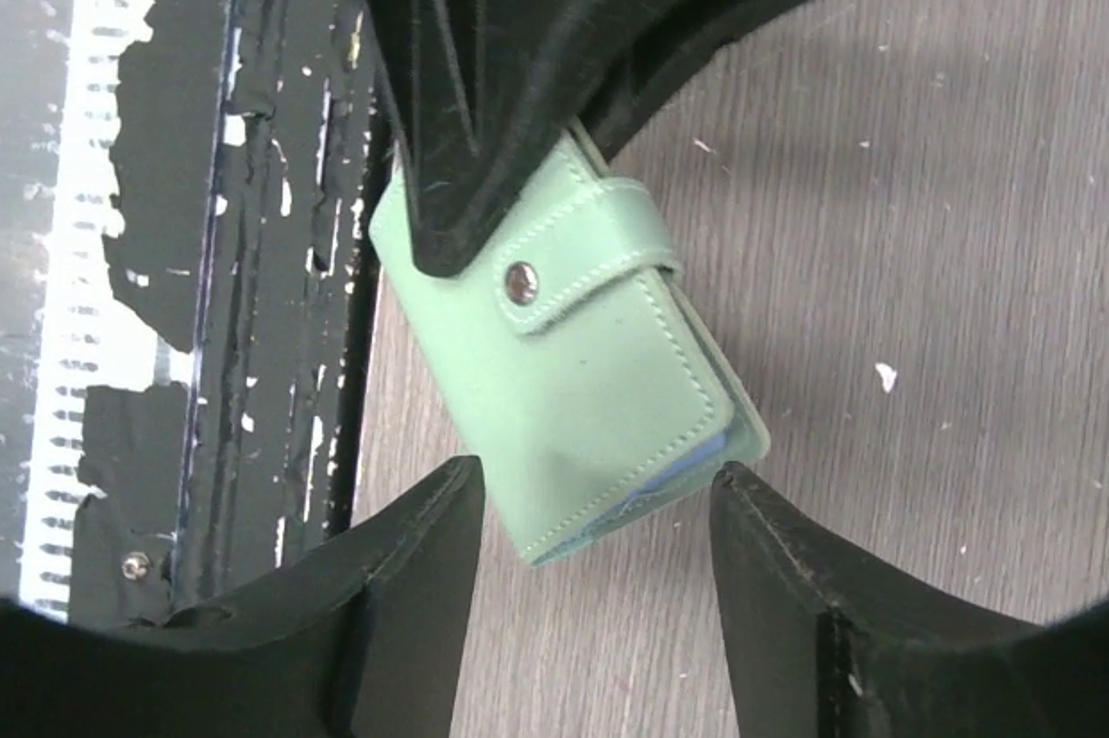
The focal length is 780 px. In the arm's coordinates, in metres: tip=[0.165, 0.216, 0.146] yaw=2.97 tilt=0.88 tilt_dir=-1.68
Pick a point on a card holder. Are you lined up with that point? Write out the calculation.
Card holder: at (601, 411)
Going straight down, the gripper lands at: (598, 467)
Gap right in the image ≈ 0.001 m
Gap up in the image ≈ 0.012 m
Image right, in the arm's axes = (cos(yaw), sin(yaw)) = (cos(2.97), sin(2.97)) = (-0.985, 0.171)
Image up, in the arm's axes = (-sin(yaw), cos(yaw)) = (-0.171, -0.985)
Move = gap right × image right + gap up × image up = 0.001 × (-0.985, 0.171) + 0.012 × (-0.171, -0.985) = (-0.003, -0.012) m
Goal = tip + move = (0.165, 0.216) + (-0.003, -0.012) = (0.162, 0.204) m
Distance to move = √((-0.003)² + (-0.012)²) = 0.012 m
Lined up (within 0.02 m)? 0.012 < 0.02, so yes
